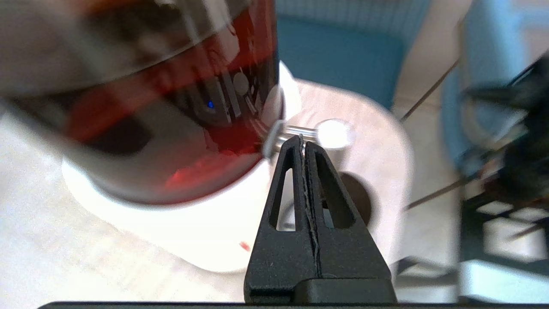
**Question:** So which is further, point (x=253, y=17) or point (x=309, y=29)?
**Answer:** Point (x=309, y=29).

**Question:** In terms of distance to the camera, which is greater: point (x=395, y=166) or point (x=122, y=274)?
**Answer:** Point (x=395, y=166).

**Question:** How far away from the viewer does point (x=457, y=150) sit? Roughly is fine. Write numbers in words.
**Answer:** Eighty-six centimetres.

